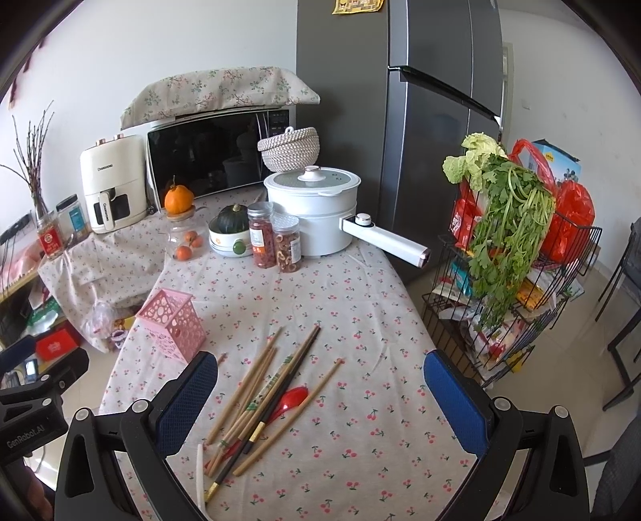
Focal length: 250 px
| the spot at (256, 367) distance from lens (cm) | 36.2 |
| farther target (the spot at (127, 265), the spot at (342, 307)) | spot at (127, 265) |
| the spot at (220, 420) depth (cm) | 28.3 |
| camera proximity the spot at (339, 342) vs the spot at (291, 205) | spot at (339, 342) |
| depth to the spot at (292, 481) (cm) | 22.2 |
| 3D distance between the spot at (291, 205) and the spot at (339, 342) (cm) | 30.3 |
